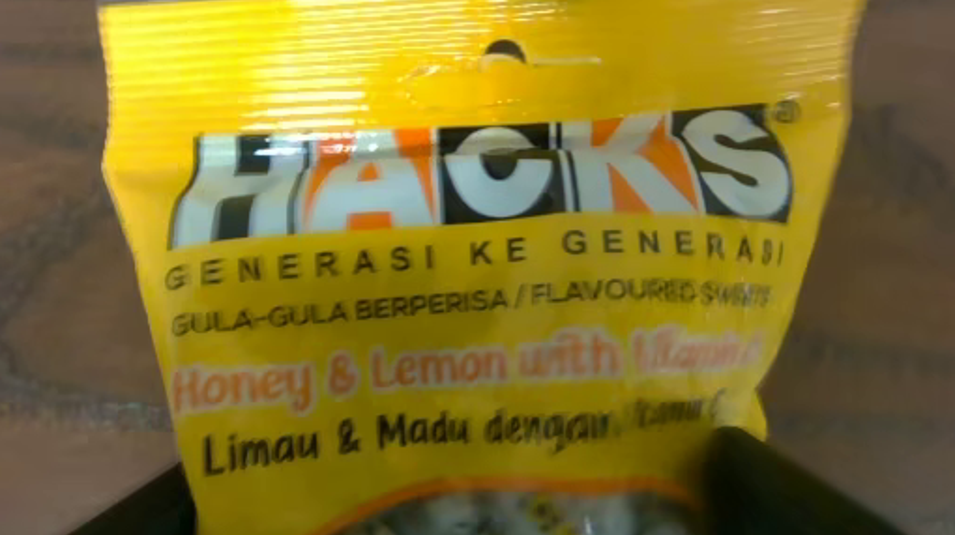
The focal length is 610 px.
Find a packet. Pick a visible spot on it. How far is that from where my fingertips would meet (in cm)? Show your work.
Where the fingertips would meet: at (470, 480), depth: about 9.5 cm
Packet: at (470, 159), depth: about 9.1 cm
Forward = object depth - fingertip depth = 9.1 - 9.5 = -0.4 cm
Right of the fingertips: about 0.0 cm
Down from the fingertips: about -4.9 cm
Total distance = sqrt(forward^2 + right^2 + down^2) = sqrt((-0.4)^2 + 0.0^2 + (-4.9)^2) = 4.9 cm
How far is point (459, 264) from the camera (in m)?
0.084
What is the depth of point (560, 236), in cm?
8.6
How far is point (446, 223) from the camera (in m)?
0.086
